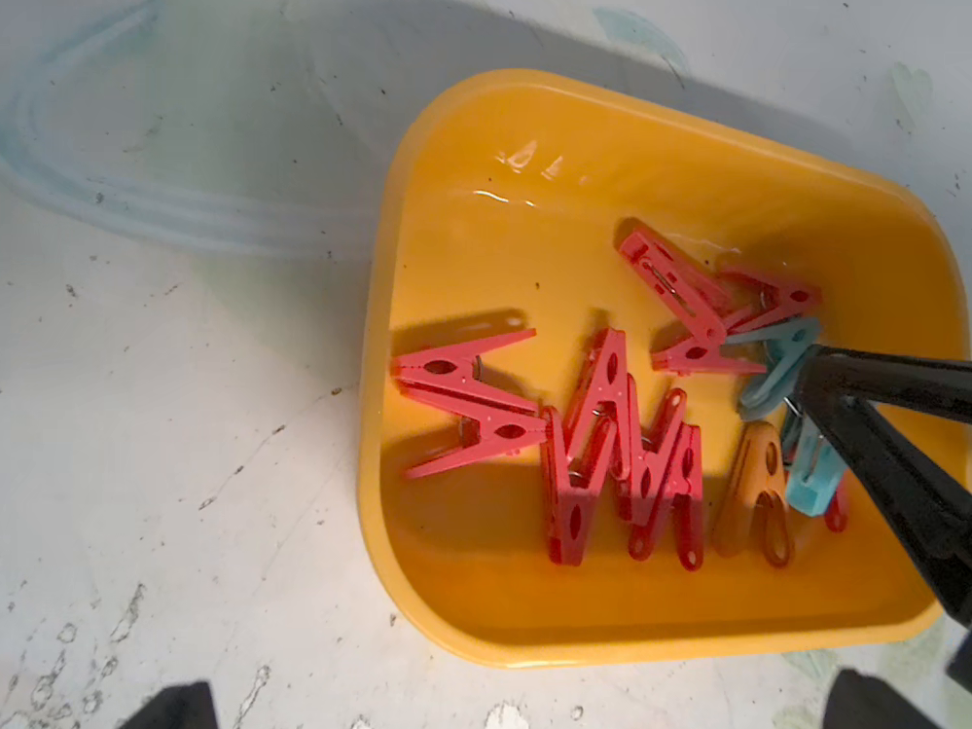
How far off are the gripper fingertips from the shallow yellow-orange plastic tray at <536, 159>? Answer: 18.5 cm
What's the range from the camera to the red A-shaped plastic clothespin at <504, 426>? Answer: 24.9 cm
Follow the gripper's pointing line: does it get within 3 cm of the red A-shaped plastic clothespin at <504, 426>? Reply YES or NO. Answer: NO
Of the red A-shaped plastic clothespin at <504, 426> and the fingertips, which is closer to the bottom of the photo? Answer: the fingertips
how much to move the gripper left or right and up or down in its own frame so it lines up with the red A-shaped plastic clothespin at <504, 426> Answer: 0.6 cm to the left / 6.0 cm down
